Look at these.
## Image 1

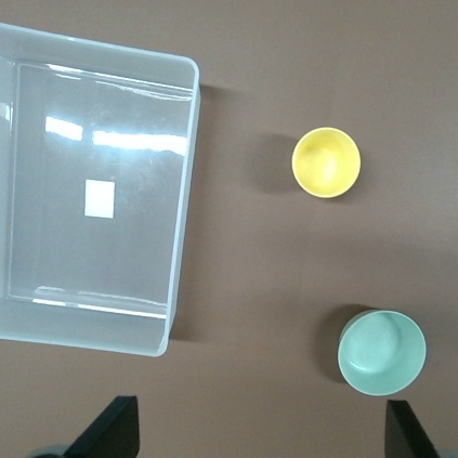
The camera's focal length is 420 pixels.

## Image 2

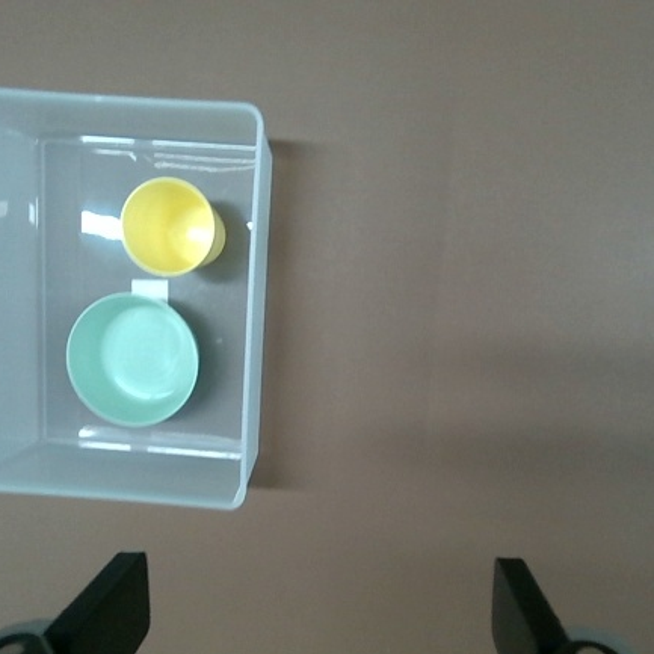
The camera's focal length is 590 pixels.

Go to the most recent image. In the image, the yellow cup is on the left.
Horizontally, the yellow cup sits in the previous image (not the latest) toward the right.
